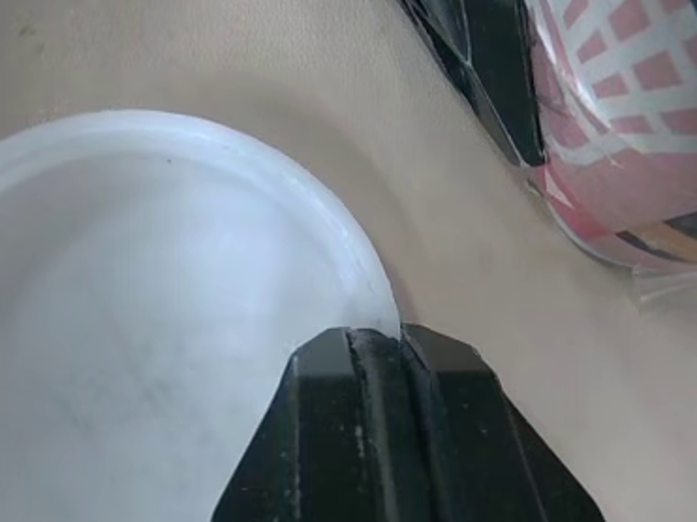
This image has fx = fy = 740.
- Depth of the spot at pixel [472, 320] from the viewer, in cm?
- 10.7 cm.
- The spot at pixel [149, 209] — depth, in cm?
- 9.6 cm.
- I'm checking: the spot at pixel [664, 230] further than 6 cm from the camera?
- Yes.
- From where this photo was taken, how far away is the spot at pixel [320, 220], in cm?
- 9.3 cm.
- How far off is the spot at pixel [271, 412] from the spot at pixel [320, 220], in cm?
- 2.7 cm.
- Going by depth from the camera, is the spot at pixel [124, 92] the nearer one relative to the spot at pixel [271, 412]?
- No.
